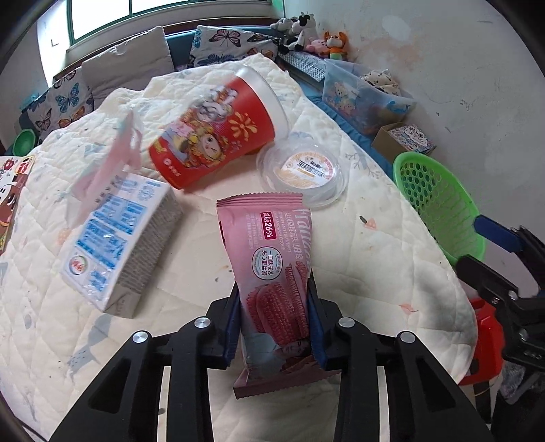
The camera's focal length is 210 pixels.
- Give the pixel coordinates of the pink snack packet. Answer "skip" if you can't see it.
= (272, 272)
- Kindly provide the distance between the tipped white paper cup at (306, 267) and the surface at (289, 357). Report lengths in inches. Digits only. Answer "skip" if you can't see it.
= skip
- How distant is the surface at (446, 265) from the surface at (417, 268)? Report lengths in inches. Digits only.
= 2.3
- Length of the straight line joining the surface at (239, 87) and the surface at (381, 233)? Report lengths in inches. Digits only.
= 7.5
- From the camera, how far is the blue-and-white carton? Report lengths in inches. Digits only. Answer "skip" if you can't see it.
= 4.6
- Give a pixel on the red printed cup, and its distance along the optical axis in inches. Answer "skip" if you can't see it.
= (218, 135), 5.9 inches
